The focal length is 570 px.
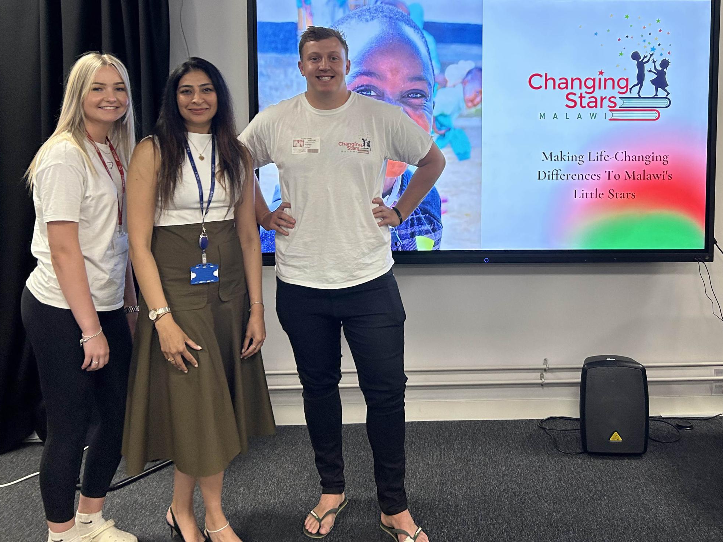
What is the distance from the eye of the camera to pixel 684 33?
8.53 ft

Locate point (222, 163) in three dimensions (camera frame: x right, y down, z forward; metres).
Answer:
(-0.41, -0.31, 1.67)

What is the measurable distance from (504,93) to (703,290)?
4.62 feet

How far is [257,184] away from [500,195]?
3.96 ft

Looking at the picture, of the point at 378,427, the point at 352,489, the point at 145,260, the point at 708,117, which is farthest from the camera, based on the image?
the point at 708,117

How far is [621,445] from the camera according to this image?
2.44 metres

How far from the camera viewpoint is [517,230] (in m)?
2.69

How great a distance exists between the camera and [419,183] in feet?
6.73

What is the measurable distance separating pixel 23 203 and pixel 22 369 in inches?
28.9

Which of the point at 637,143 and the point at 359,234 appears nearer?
the point at 359,234

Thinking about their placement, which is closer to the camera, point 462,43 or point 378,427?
point 378,427

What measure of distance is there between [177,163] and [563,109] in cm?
184

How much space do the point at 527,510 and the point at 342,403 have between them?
113cm

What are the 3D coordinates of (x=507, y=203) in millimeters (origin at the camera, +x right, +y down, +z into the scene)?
(684, -315, 2678)

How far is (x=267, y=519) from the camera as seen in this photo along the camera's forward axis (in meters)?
2.02

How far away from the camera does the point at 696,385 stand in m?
2.90

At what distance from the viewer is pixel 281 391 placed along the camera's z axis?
2865 mm

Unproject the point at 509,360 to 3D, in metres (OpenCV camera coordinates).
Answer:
(0.75, 0.45, 2.88)

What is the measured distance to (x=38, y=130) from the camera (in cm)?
250

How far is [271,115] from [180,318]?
2.37 feet

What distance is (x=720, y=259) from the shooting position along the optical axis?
283 cm

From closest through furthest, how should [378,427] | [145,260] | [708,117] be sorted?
[145,260] → [378,427] → [708,117]

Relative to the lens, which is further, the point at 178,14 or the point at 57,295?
the point at 178,14
